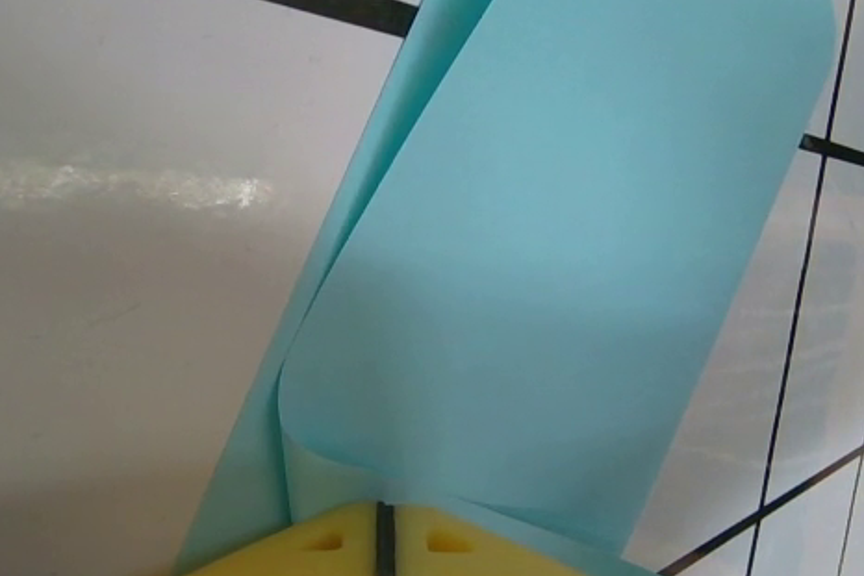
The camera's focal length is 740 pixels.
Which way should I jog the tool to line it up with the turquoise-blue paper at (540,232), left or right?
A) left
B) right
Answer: B
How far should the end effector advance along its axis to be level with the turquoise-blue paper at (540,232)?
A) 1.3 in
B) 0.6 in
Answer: A
